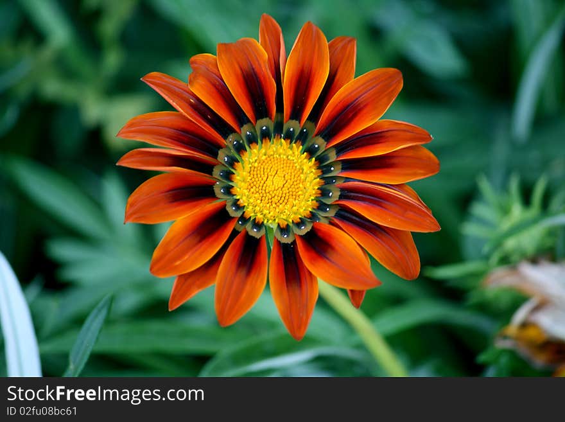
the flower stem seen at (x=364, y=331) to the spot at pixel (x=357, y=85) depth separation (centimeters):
3.3
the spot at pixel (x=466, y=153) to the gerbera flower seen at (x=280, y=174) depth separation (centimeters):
12.7
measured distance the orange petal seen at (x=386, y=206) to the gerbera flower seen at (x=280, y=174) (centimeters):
2.7
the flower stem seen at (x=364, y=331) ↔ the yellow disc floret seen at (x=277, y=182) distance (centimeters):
5.2
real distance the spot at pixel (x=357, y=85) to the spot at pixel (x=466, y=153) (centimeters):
14.6
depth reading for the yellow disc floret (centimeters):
20.5
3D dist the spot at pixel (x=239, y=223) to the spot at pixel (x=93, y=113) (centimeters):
15.3
